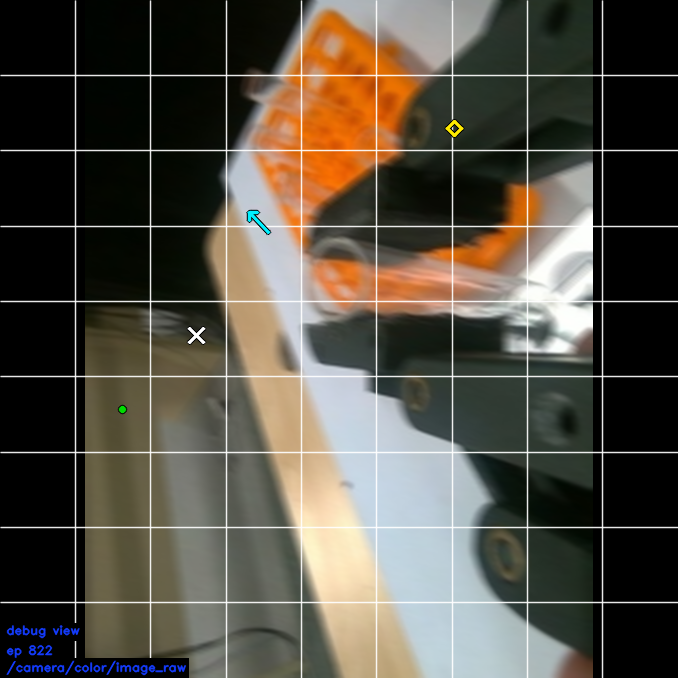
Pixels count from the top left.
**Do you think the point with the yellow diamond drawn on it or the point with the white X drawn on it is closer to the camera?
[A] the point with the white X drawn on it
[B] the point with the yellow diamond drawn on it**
[B]

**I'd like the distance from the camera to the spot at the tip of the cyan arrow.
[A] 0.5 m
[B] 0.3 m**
[A]

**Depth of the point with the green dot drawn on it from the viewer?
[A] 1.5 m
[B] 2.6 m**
[A]

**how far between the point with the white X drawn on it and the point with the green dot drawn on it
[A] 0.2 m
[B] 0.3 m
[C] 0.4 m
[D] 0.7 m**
[C]

